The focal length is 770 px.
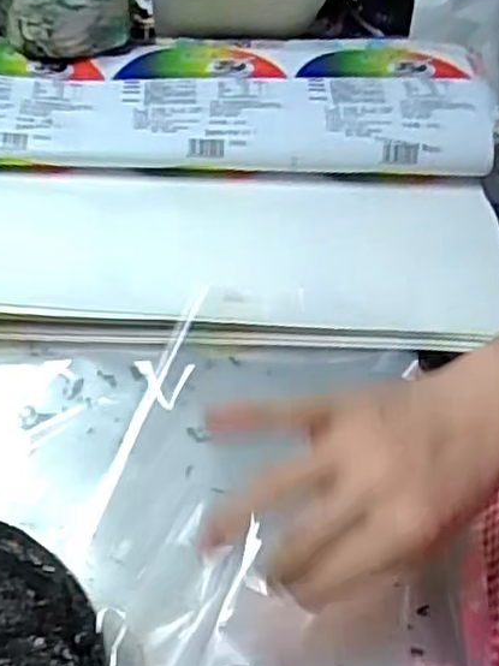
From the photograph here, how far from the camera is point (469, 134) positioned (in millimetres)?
659

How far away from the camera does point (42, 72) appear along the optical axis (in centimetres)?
67.9

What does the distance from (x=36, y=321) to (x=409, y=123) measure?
1.118 feet

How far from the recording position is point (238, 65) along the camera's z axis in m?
0.688

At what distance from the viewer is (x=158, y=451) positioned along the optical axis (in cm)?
48.4

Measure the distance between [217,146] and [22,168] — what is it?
6.24 inches

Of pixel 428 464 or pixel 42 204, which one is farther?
pixel 42 204

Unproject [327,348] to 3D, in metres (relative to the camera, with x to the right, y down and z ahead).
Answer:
(0.054, 0.011, 0.549)

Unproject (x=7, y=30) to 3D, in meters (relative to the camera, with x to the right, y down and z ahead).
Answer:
(-0.208, -0.259, 0.674)

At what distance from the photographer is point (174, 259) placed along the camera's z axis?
65.8 cm

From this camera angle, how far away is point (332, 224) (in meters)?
0.662

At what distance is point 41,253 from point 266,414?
0.373 meters

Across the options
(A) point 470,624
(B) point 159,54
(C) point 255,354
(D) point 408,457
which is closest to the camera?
(D) point 408,457

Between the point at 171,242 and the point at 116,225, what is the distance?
48 mm

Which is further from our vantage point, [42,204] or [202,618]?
[42,204]

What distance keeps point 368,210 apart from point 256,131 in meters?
0.113

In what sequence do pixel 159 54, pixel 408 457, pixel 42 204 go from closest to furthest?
pixel 408 457 < pixel 42 204 < pixel 159 54

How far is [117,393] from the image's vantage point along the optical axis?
1.640 feet

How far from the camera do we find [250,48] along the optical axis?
0.717 metres

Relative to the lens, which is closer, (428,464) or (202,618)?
(428,464)

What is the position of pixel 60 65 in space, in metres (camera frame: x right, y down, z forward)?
(-0.164, -0.230, 0.681)

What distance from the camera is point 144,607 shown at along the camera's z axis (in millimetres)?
425

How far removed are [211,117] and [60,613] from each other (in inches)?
16.59
